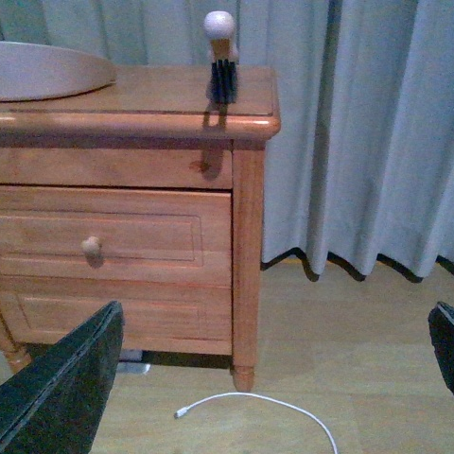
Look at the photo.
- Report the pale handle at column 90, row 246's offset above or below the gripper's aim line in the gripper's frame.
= down 19.6 centimetres
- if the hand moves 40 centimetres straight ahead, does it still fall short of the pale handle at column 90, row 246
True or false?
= false
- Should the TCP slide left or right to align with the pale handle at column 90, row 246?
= left
